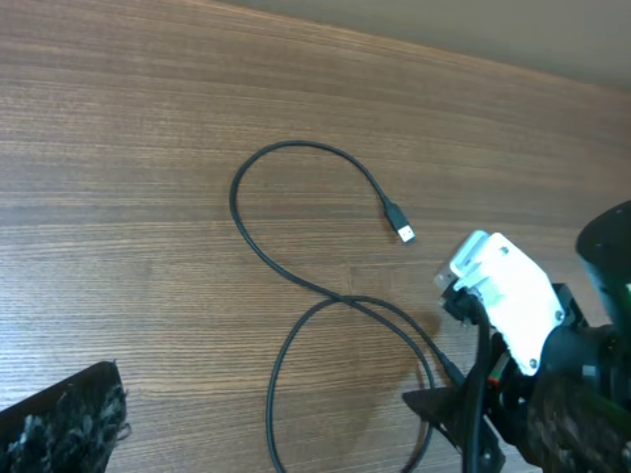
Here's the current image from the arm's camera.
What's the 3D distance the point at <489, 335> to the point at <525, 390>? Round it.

Approximately 0.04 metres.

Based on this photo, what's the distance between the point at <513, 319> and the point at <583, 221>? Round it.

roughly 0.33 metres

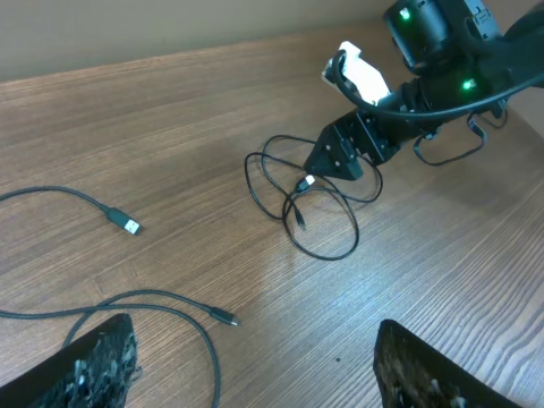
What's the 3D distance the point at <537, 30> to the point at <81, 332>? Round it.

Approximately 0.45 metres.

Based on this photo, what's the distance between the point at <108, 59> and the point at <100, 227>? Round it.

roughly 0.28 metres

